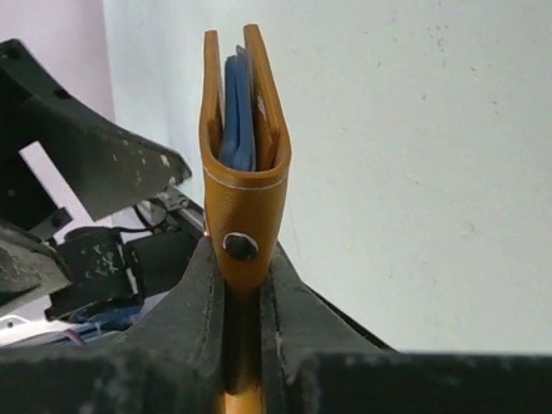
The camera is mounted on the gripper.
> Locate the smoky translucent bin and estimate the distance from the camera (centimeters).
This image doesn't seem to have a smoky translucent bin in it.
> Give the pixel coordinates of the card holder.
x=245, y=153
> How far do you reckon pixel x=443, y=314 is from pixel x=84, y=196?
~20.1 cm.
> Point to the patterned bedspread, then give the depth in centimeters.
I don't see any patterned bedspread in this image.
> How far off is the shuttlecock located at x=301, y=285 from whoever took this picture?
This photo doesn't show any shuttlecock.
